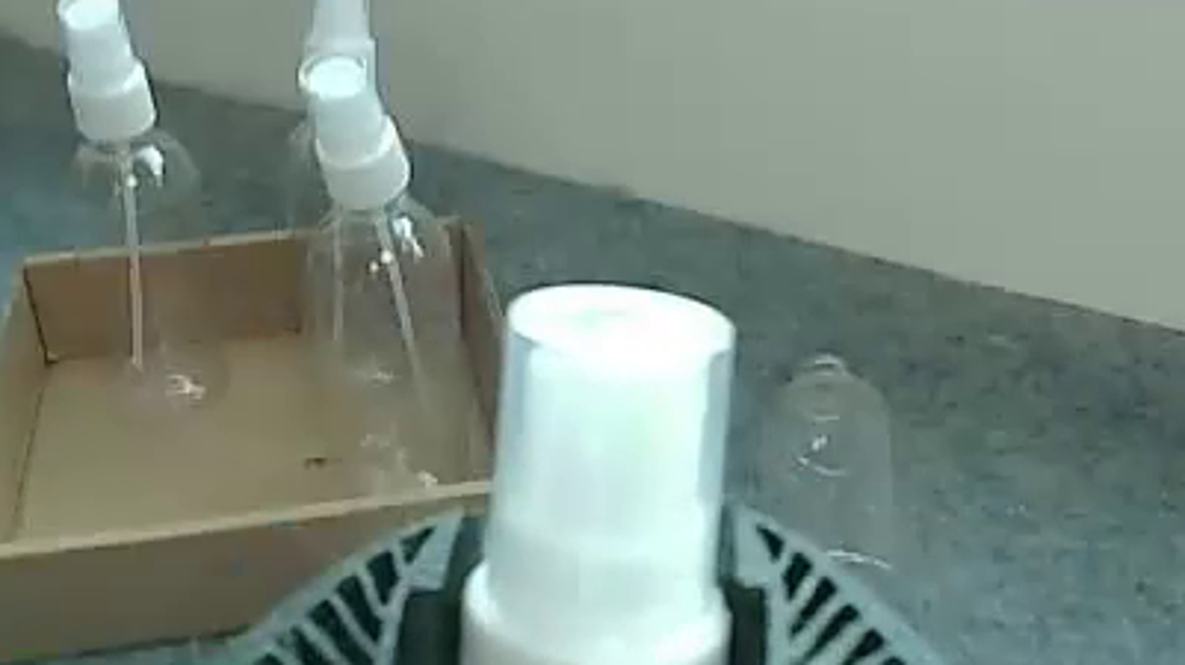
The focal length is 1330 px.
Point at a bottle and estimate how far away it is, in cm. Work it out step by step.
Position in the image: (137, 172)
Edge pixels: (103, 206), (200, 182)
Size in the image = √((200 − 103)² + (206 − 182)²) = 100 px
Real size ≈ 3.1 cm
Depth = focal length × real size / size in the image = 1330 × 3.1 / 100 = 41.2 cm
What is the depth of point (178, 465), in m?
0.423
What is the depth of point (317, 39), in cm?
40.4
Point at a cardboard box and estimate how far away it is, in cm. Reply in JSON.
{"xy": [110, 477], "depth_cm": 41.8}
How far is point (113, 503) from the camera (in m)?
0.409
